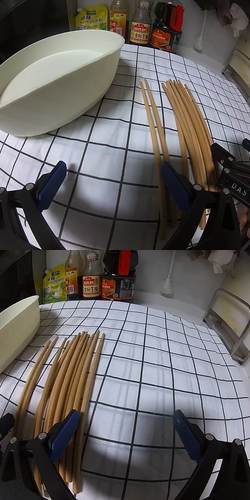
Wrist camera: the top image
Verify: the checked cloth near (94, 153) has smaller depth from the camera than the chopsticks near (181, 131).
yes
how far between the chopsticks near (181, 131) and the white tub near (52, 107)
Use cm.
16.2 centimeters
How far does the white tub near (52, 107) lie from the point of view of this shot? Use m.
0.093 meters
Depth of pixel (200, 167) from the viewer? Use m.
0.123 meters
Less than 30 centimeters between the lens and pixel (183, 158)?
yes
